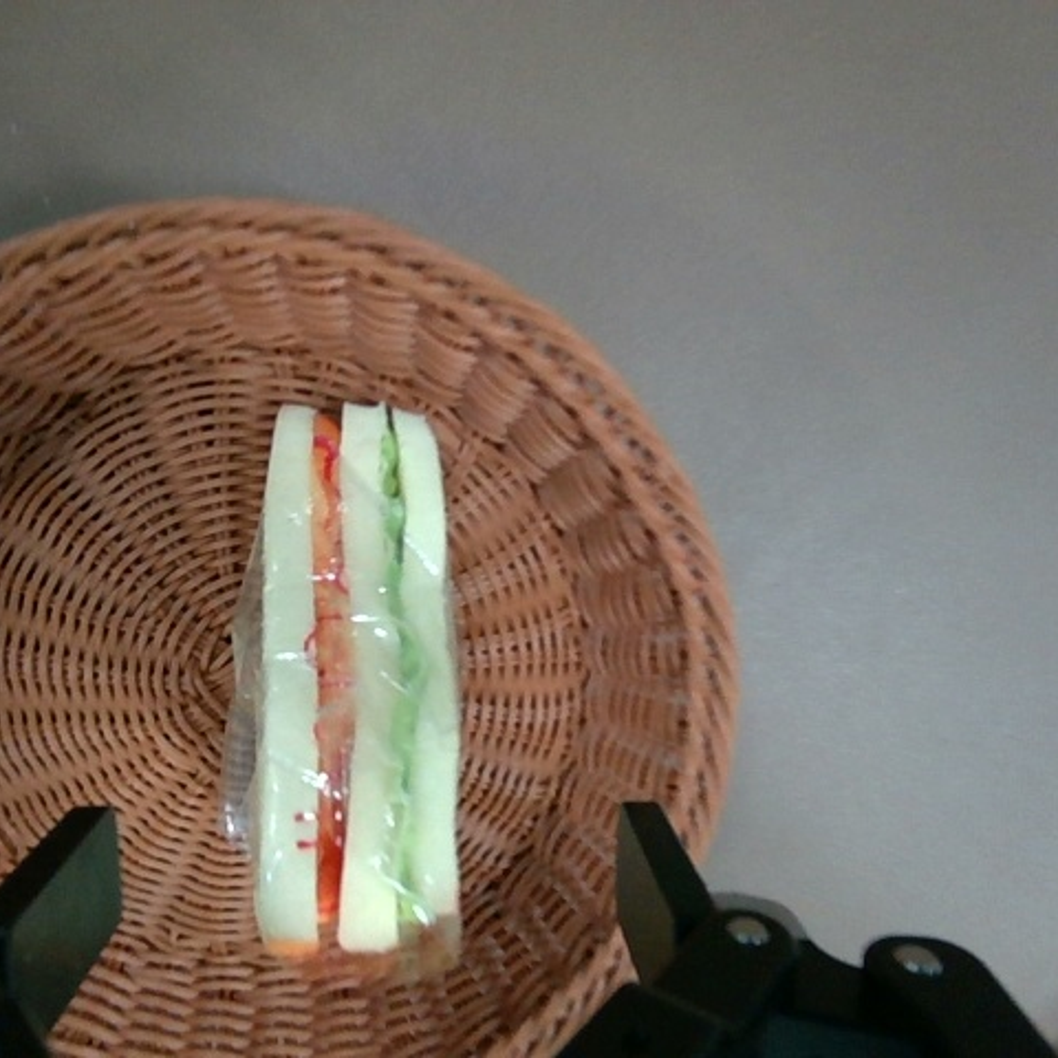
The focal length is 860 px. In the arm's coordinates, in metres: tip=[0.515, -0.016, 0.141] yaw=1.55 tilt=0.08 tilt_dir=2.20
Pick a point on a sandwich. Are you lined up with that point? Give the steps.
Sandwich: pixel (351, 660)
Spot straight below the gripper: (423, 738)
Error right in the image ~ -0.017 m
Error up in the image ~ 0.018 m
Image right, in the arm's axes = (cos(yaw), sin(yaw)) = (cos(1.55), sin(1.55)) = (0.021, 1.000)
Image up, in the arm's axes = (-sin(yaw), cos(yaw)) = (-1.000, 0.021)
Move = error right * image right + error up * image up = -0.017 * (0.021, 1.000) + 0.018 * (-1.000, 0.021) = (-0.018, -0.017) m
Goal = tip + move = (0.515, -0.016) + (-0.018, -0.017) = (0.497, -0.033) m
Length of the move = sqrt((-0.018)**2 + (-0.017)**2) = 0.025 m
Lined up (within 0.02 m)? 0.025 >= 0.02, so no
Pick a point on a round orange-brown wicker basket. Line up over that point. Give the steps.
Round orange-brown wicker basket: pixel (20, 510)
Spot straight below the gripper: (423, 738)
Error right in the image ~ -0.128 m
Error up in the image ~ 0.051 m
Image right, in the arm's axes = (cos(yaw), sin(yaw)) = (cos(1.55), sin(1.55)) = (0.021, 1.000)
Image up, in the arm's axes = (-sin(yaw), cos(yaw)) = (-1.000, 0.021)
Move = error right * image right + error up * image up = -0.128 * (0.021, 1.000) + 0.051 * (-1.000, 0.021) = (-0.054, -0.127) m
Goal = tip + move = (0.515, -0.016) + (-0.054, -0.127) = (0.461, -0.143) m
Length of the move = sqrt((-0.054)**2 + (-0.127)**2) = 0.138 m
Already lined up (within 0.02 m)? 0.138 >= 0.02, so no
